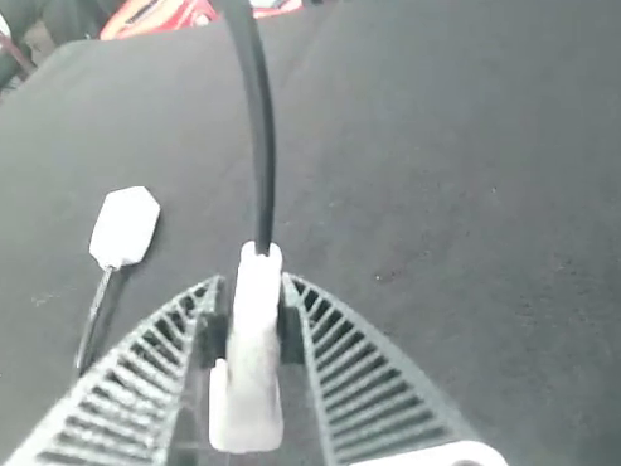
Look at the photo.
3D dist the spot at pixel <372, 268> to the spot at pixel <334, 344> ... 17.6 cm.
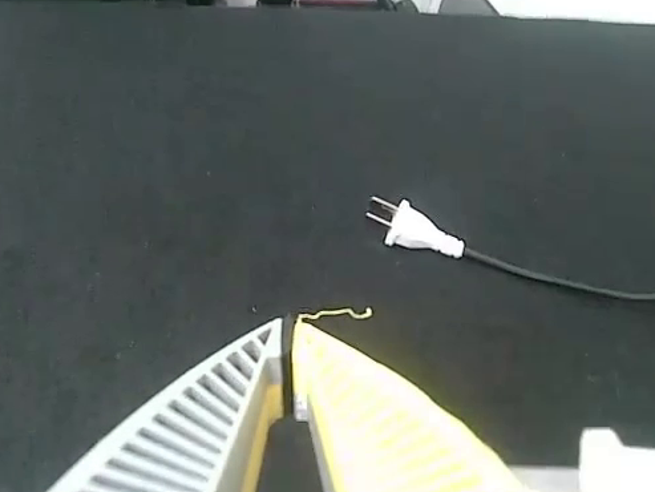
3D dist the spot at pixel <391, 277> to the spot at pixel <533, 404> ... 8.7 cm.
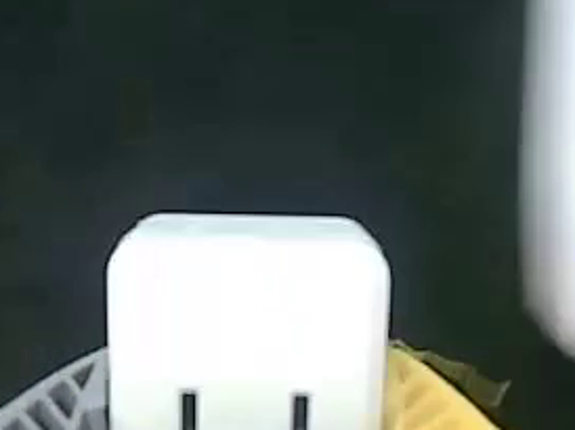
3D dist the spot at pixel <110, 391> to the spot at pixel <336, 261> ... 3.1 cm.
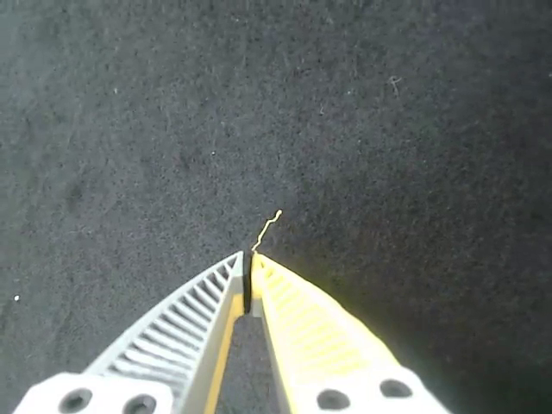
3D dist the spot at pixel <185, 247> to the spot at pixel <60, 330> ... 7.1 cm.
